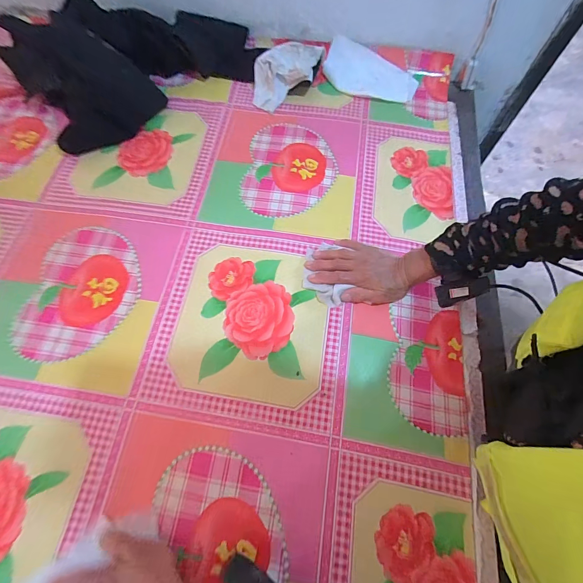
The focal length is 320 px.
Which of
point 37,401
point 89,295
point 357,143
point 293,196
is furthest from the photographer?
point 357,143

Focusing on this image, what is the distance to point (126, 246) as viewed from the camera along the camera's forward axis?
56.2 centimetres

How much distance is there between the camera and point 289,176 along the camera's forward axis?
622mm

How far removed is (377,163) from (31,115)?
2.506 feet

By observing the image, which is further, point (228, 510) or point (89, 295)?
point (89, 295)

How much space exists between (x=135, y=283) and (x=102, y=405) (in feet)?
0.623

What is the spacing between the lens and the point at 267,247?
55.7 centimetres

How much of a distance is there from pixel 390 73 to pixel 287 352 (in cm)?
67.1

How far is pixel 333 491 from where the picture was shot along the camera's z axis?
0.412m

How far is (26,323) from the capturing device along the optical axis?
504 millimetres

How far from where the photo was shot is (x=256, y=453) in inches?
16.90

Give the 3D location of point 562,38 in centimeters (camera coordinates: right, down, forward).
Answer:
(56.8, -53.0, 67.3)

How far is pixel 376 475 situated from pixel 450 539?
10.9 cm

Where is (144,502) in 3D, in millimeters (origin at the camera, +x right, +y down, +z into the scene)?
(-184, 266, 404)

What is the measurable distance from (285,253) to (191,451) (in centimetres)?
32.9

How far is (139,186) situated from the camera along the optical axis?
0.624m

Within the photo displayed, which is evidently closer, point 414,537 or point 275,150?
point 414,537

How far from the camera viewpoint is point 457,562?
38.5 cm

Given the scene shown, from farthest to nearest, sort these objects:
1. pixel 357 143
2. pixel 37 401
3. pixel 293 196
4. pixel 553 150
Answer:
pixel 553 150
pixel 357 143
pixel 293 196
pixel 37 401

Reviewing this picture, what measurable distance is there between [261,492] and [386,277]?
346mm

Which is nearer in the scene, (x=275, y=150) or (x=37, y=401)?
(x=37, y=401)

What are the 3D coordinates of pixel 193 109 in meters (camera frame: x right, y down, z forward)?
(-0.214, -0.400, 0.707)

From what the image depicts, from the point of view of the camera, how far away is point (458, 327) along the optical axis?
496 millimetres
